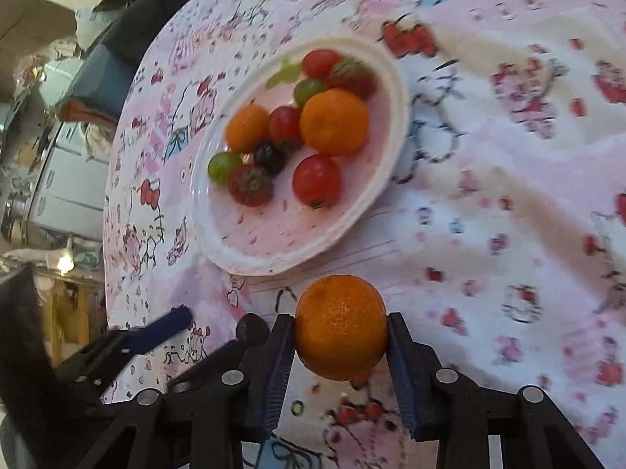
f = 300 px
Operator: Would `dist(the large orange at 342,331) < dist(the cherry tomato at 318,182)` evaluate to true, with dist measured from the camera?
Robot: yes
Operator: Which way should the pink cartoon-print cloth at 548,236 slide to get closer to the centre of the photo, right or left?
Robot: left
